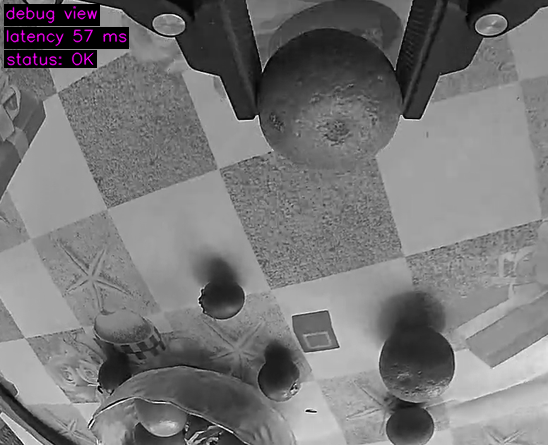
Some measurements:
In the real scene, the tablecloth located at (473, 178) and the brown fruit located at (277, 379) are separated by 13.7 cm, point to point.
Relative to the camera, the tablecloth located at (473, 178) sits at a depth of 16.8 cm.
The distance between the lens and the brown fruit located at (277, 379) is 21.4 cm.
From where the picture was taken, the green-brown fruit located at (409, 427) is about 21.2 cm away.
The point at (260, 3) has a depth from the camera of 15.6 cm.
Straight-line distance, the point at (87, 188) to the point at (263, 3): 12.4 cm.
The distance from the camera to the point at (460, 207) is 17.4 cm.
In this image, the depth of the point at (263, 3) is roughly 15.6 cm.
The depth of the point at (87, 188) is 20.8 cm.
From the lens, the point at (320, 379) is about 22.9 cm away.
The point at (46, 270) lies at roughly 23.8 cm from the camera.
